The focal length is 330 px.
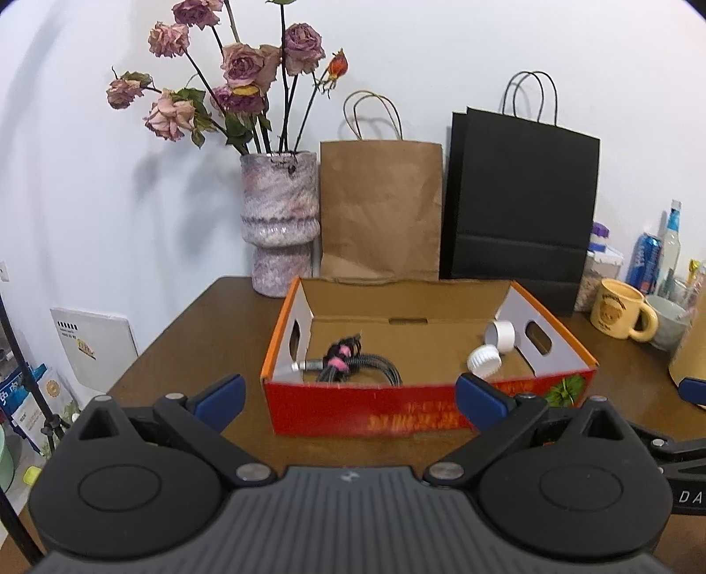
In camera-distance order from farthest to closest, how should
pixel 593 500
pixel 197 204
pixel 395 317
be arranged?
pixel 197 204, pixel 395 317, pixel 593 500

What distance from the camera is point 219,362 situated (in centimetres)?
38.9

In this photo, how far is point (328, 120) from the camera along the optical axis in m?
0.536

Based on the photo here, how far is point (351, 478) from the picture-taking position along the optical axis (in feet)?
0.189

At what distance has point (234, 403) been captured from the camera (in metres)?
0.119

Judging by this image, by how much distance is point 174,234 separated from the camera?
2.145ft

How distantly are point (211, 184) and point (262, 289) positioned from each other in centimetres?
25.4

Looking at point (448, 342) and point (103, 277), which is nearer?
point (448, 342)

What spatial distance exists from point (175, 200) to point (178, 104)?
312 mm

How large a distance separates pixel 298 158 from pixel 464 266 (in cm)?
31.0

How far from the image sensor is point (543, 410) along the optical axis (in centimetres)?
8.2

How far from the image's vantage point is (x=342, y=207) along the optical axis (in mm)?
549

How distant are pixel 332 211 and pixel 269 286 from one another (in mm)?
168

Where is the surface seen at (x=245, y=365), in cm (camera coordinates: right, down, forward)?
(-13.1, 8.7, 38.8)

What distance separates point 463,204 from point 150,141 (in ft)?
2.133

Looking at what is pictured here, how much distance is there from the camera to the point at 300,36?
1.060 feet

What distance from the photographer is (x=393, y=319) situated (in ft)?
1.630

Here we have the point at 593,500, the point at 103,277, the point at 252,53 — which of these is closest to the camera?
the point at 593,500

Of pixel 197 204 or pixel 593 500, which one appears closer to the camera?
pixel 593 500

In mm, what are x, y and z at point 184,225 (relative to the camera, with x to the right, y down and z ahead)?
(-365, -151, 643)

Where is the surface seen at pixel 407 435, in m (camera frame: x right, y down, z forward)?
(0.053, 0.133, 0.288)

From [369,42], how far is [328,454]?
2.063ft

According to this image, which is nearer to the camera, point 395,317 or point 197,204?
point 395,317
